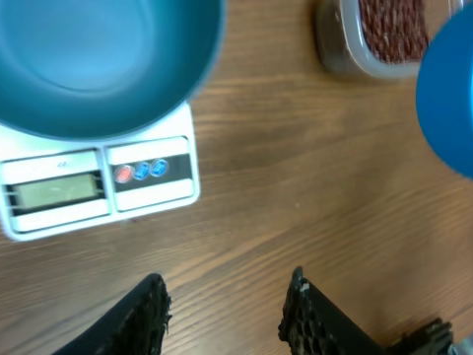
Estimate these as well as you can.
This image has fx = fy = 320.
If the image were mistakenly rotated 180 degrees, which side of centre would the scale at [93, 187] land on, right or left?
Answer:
right
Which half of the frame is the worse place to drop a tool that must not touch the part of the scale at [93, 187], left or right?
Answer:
left
